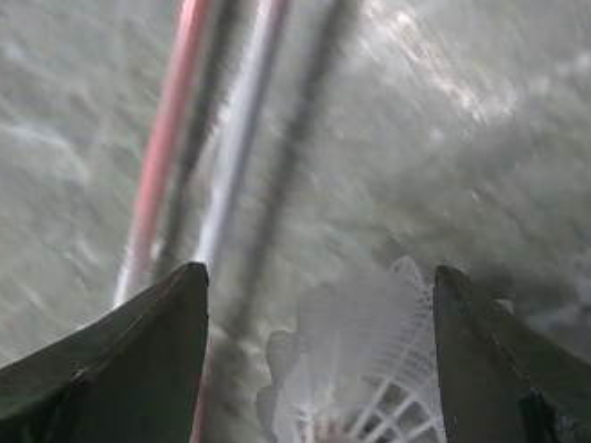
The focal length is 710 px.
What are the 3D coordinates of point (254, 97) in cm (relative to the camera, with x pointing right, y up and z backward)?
(-0.9, 2.8, -15.7)

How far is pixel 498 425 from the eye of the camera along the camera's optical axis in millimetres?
85

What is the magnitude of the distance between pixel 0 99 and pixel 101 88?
5.5 cm

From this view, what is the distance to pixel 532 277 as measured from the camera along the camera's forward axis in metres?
0.145

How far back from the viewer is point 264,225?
187 mm

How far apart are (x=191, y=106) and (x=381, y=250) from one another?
0.065 m

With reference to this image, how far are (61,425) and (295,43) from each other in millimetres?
109

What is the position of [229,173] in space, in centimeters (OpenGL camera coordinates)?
(-1.6, 1.2, -17.5)

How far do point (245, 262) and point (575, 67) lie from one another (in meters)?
0.103

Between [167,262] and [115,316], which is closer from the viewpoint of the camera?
[115,316]

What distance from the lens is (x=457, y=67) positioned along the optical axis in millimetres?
141

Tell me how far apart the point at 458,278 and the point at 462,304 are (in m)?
0.016

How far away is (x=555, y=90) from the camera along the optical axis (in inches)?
5.14

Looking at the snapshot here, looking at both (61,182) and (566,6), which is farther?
(61,182)

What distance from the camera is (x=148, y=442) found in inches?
4.30

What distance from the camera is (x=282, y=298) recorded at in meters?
0.191

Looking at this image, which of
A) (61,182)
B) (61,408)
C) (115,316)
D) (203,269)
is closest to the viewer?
(61,408)

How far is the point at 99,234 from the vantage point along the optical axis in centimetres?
23.3

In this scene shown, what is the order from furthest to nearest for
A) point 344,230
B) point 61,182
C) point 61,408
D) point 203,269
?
point 61,182, point 344,230, point 203,269, point 61,408

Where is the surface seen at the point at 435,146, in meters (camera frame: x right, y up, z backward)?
(0.030, 0.016, -0.150)

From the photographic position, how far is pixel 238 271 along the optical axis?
199mm

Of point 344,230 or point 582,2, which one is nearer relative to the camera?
point 582,2

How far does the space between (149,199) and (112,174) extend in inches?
1.15
